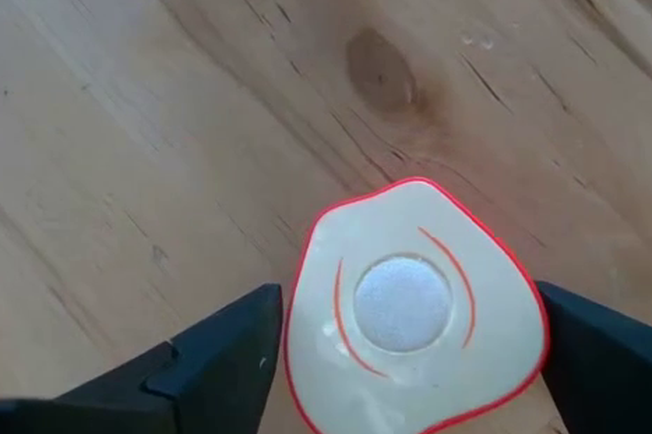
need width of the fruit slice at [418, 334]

That'd be about 53 mm.

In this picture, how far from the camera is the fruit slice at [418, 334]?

93 mm from the camera.

